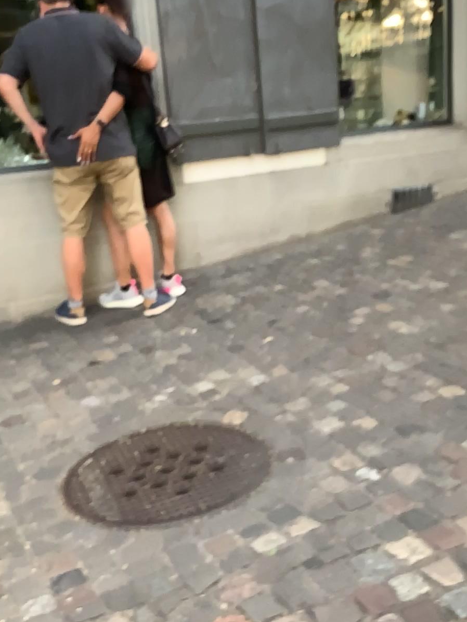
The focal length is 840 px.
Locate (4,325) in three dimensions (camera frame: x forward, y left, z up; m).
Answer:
(4.57, 1.24, -0.08)

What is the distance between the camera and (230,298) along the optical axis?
4.55m

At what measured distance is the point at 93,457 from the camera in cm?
295

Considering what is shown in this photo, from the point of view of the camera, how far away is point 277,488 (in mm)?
2603

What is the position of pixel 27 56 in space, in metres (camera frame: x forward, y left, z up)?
(4.16, 1.00, 1.24)

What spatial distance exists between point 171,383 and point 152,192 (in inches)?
57.9

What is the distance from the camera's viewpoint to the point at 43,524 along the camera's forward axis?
8.37 feet

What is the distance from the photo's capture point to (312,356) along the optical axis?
3.64m

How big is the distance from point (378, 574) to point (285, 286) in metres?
2.63

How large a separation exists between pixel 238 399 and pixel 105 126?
1759 mm

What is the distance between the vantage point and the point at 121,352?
3975 mm

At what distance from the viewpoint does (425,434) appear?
2.83m

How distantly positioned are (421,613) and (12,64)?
10.9ft

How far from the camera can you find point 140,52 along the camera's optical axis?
14.2ft

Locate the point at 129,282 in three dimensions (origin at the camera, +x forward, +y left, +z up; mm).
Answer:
(4642, 573, 156)

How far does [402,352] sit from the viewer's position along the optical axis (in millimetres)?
3554

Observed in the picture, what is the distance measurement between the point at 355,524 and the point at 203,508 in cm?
47
